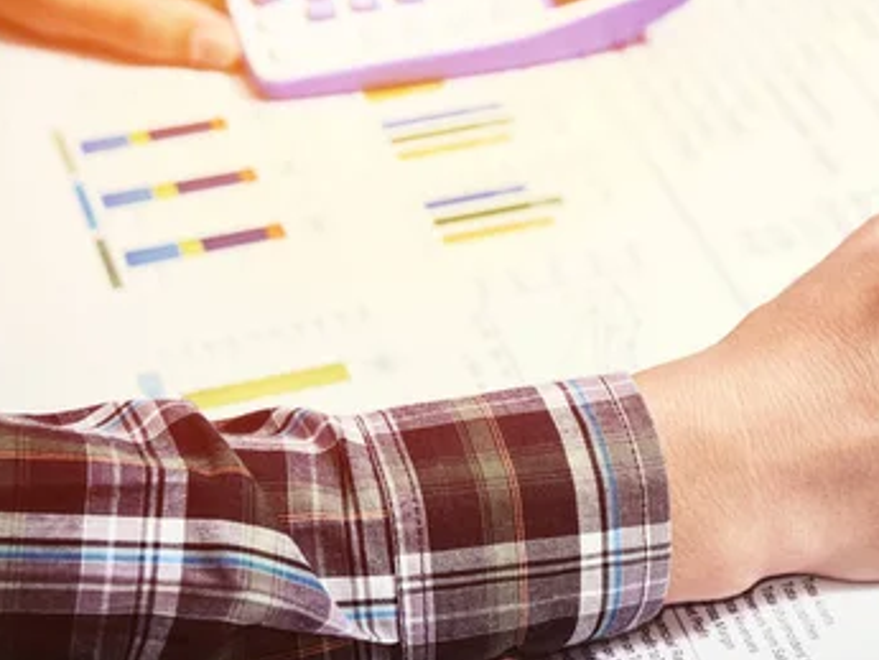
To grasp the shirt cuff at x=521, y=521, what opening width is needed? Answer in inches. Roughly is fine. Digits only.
3

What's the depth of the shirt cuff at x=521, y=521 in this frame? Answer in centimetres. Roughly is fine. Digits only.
66

